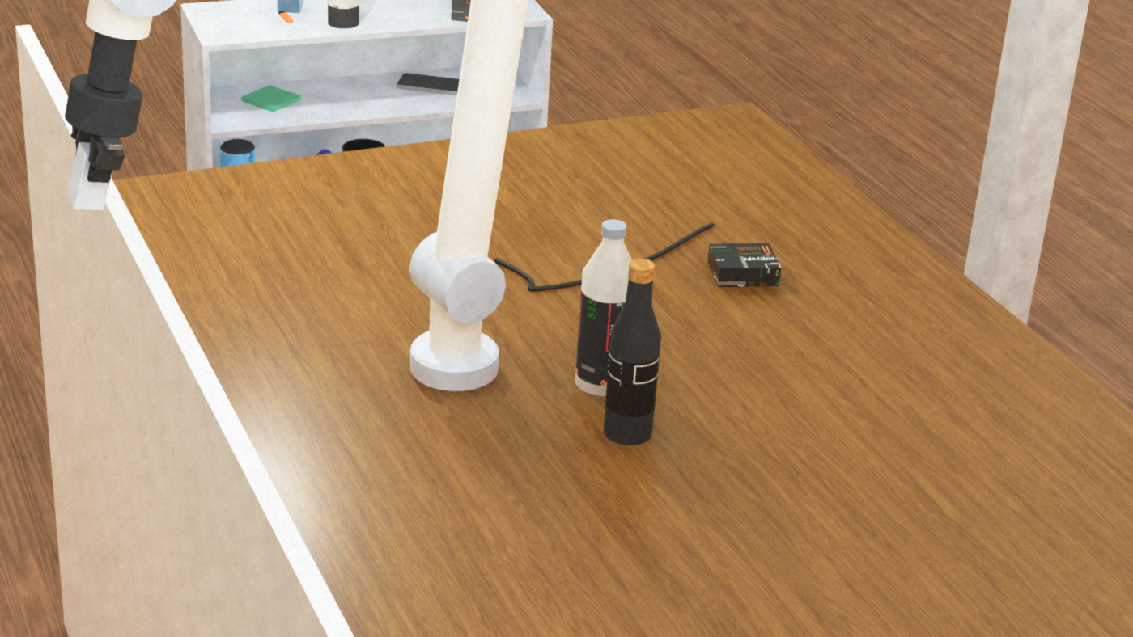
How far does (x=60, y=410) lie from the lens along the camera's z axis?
9.807 ft

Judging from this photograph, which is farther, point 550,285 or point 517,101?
point 517,101

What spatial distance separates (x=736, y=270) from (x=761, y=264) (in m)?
0.037

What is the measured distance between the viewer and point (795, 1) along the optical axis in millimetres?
6182

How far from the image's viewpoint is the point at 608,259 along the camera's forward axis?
2442 millimetres

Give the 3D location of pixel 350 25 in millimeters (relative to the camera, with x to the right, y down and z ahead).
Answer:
(-410, -557, 3811)

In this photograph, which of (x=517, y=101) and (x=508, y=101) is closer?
(x=508, y=101)

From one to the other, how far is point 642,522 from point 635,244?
0.698 metres

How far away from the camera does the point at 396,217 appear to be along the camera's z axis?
2.923 metres

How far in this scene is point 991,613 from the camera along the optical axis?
216.9cm

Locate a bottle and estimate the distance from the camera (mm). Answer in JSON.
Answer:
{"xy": [601, 306], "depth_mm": 2458}

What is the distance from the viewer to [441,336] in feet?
8.186

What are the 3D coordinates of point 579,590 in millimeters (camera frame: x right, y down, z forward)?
(14, 294, 2164)

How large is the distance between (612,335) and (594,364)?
133mm

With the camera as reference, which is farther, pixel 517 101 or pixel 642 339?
pixel 517 101

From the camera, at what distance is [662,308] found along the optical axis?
272.8 centimetres

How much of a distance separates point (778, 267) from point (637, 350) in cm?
49.1

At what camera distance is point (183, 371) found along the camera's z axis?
2.077 meters
